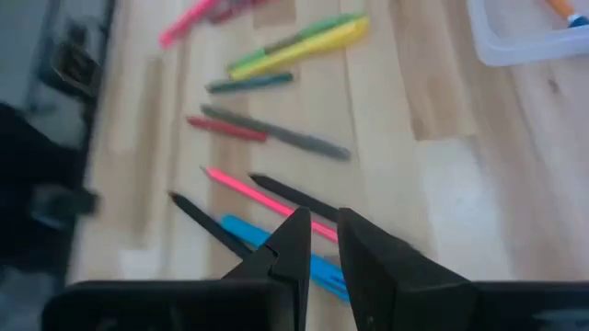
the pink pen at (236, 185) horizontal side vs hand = Left
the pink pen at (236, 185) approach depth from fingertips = 14.1cm
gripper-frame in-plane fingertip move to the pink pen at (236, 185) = 6.2cm to the left / 5.0cm down
